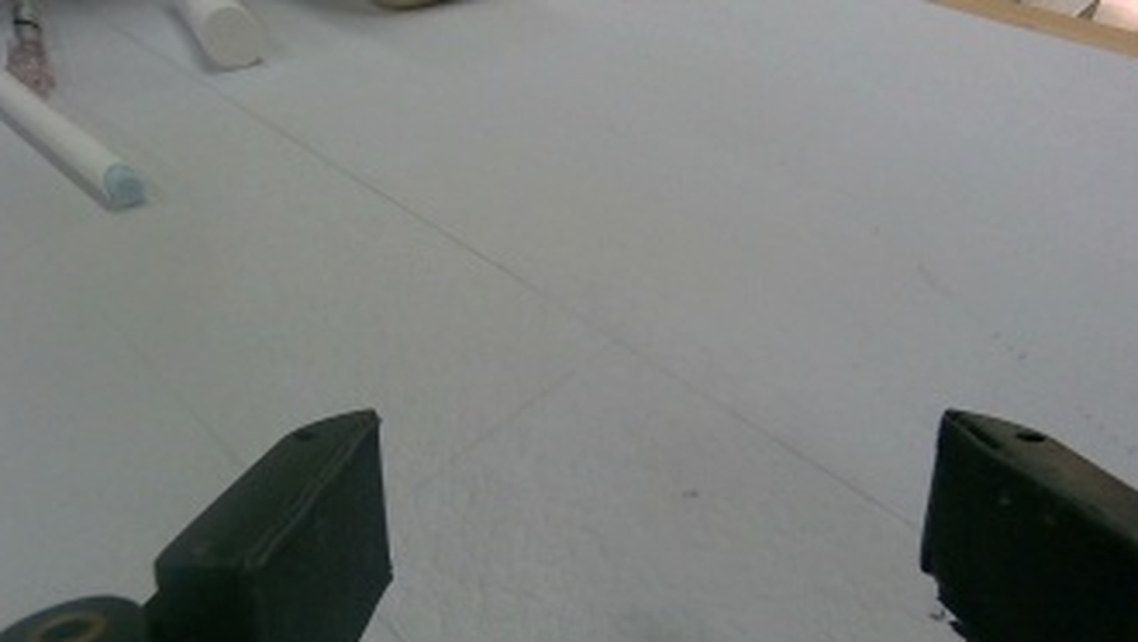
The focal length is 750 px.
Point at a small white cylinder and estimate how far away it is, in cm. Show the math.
Position in the image: (222, 36)
Endpoints: (198, 34), (263, 34)
Size in the image = 263 − 198 = 65 px
Actual size ≈ 2.5 cm
Depth = focal length × actual size / size in the image = 750 × 2.5 / 65 = 28.8 cm
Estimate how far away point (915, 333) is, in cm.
20.5
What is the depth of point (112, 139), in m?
0.277
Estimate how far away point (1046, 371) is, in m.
0.195
